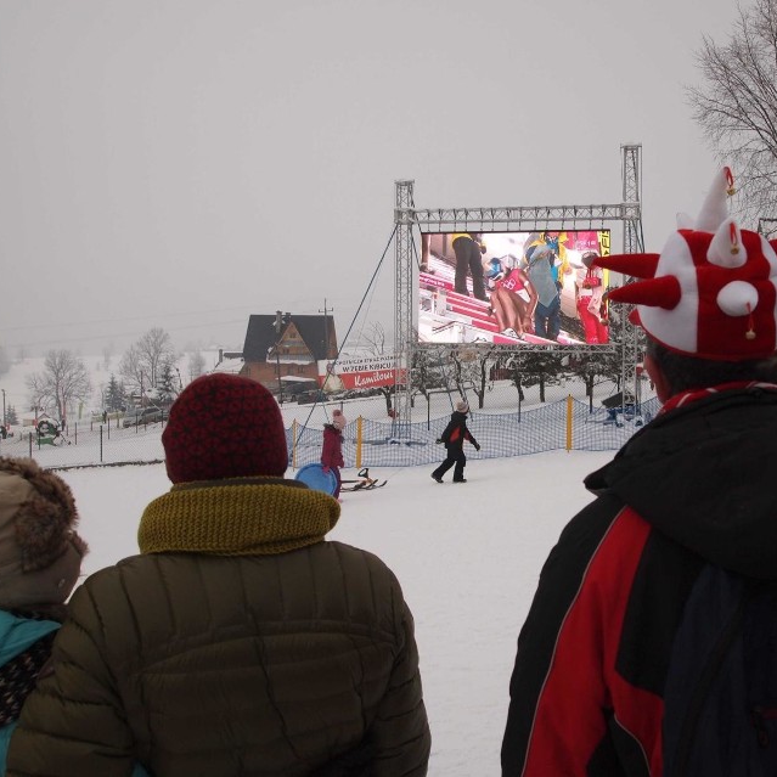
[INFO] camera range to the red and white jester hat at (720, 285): 1.37 m.
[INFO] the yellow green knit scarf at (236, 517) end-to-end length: 0.32 m.
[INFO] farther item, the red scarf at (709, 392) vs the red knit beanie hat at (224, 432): The red knit beanie hat.
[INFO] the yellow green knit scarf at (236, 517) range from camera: 1.53 m.
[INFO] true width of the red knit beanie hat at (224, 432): 0.21 m.
